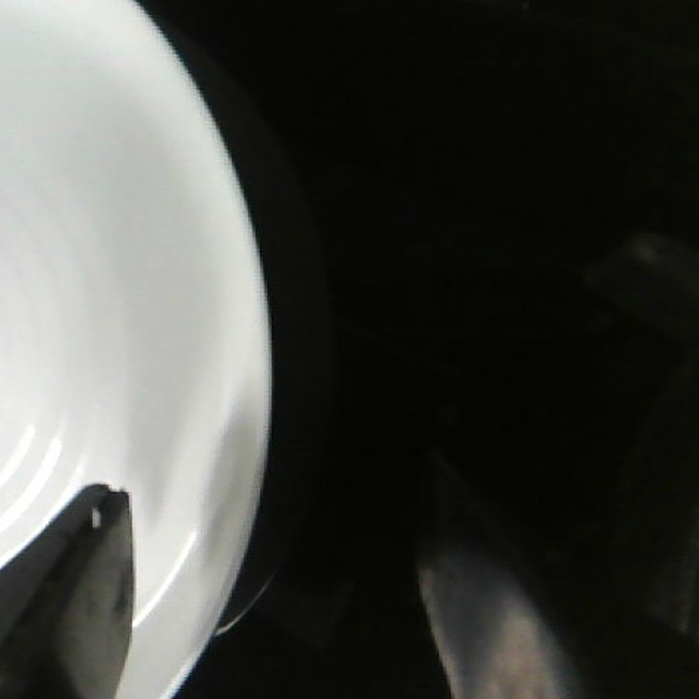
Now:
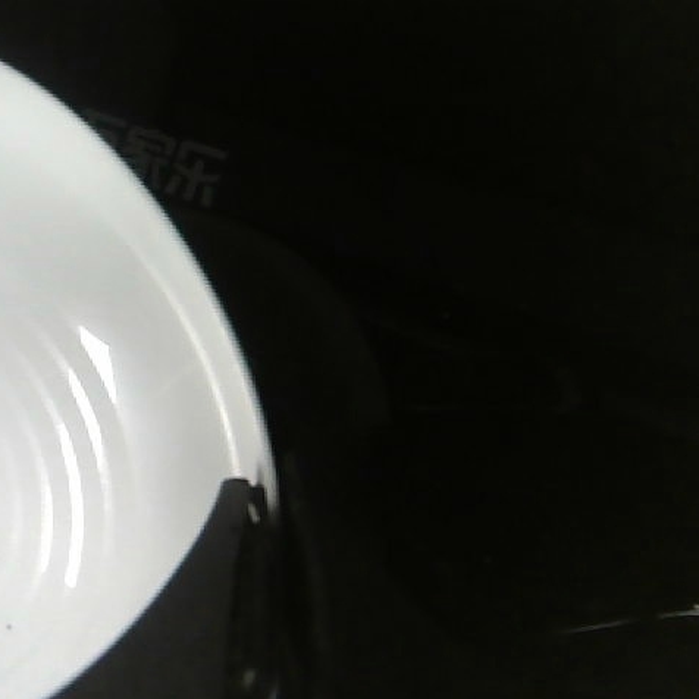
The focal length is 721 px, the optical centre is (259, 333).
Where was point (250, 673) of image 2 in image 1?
on the gripper
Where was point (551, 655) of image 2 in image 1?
out of view
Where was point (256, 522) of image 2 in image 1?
on the gripper
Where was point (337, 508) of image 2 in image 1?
on the gripper
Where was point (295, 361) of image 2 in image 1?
out of view
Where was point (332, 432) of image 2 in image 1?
out of view
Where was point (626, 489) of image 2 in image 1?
out of view
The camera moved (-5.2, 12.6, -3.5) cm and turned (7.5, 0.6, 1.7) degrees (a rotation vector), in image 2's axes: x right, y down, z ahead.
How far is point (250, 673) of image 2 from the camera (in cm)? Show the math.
In image 1: it moves with the camera, so can't triangulate
Depth ≈ 7.1 cm
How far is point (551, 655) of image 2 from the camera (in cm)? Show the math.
In image 1: out of view, so can't triangulate
Depth ≈ 16.1 cm
